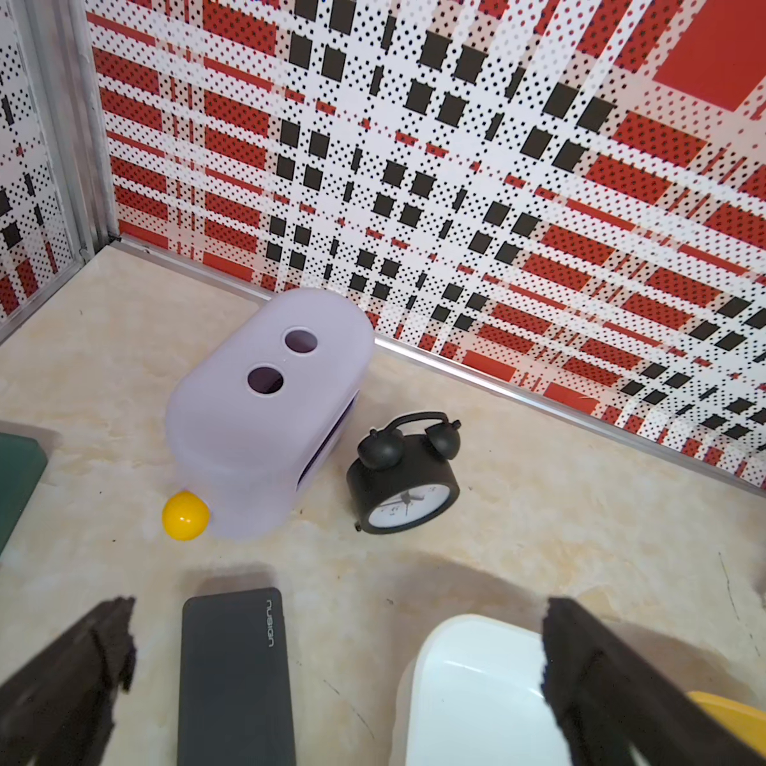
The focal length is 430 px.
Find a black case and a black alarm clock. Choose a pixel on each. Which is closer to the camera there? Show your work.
Black case: at (235, 703), depth ≈ 26.7 cm
Black alarm clock: at (401, 477), depth ≈ 32.5 cm
Compare the depths: 26.7 < 32.5
Closer to the camera: black case
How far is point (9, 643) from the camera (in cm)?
27.7
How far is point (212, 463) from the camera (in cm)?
27.0
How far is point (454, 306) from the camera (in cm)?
52.5
